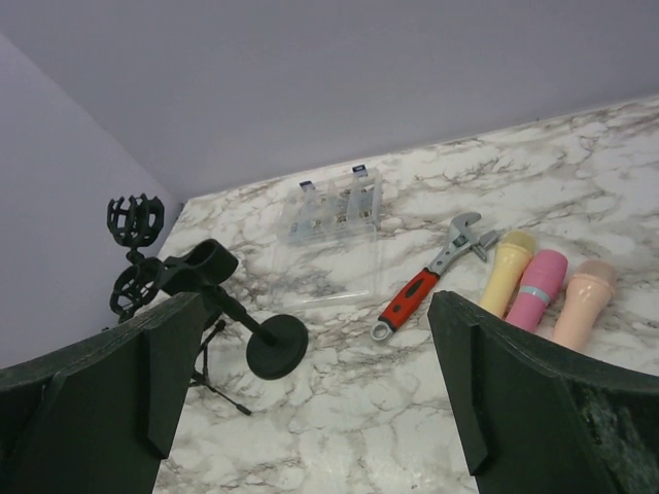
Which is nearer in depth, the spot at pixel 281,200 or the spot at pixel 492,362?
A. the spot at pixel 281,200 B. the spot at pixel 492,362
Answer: B. the spot at pixel 492,362
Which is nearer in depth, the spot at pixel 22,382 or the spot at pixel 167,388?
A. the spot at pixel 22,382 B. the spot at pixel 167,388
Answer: A. the spot at pixel 22,382
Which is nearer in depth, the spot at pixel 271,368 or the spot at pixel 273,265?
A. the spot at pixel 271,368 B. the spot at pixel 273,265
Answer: A. the spot at pixel 271,368
